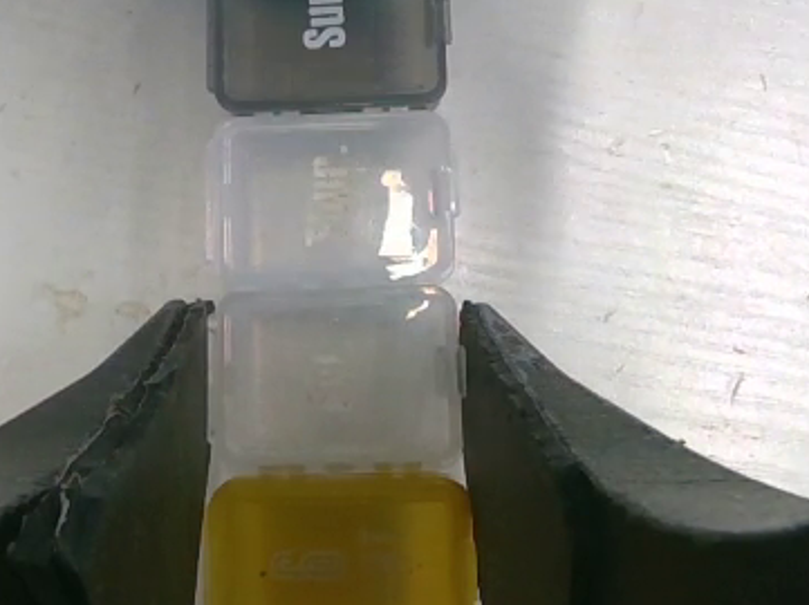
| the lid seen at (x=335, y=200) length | 0.041 m |
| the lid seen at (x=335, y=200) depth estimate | 0.143 m |
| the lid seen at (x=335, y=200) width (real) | 0.028 m |
